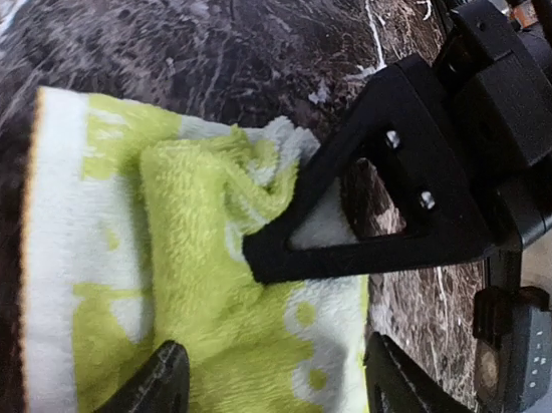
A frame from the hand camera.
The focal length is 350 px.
Operator: Across and up/down, how far is the towel at x=148, y=194 from where the TCP is pointing?
Robot: 41 mm to the left, then 39 mm up
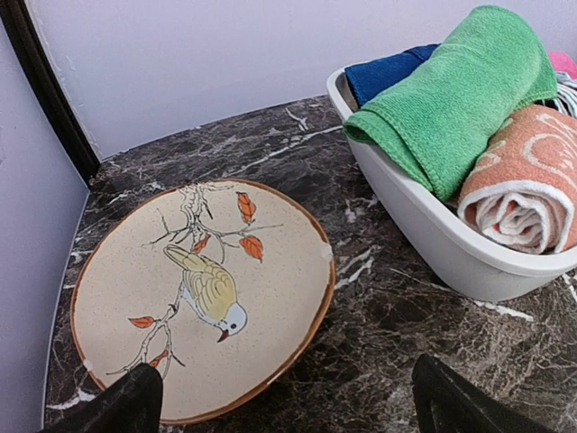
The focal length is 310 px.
Operator: Across and up/down, how far is the towel at x=434, y=121 from where the TCP is pointing?
Robot: 80 mm to the right, then 74 mm up
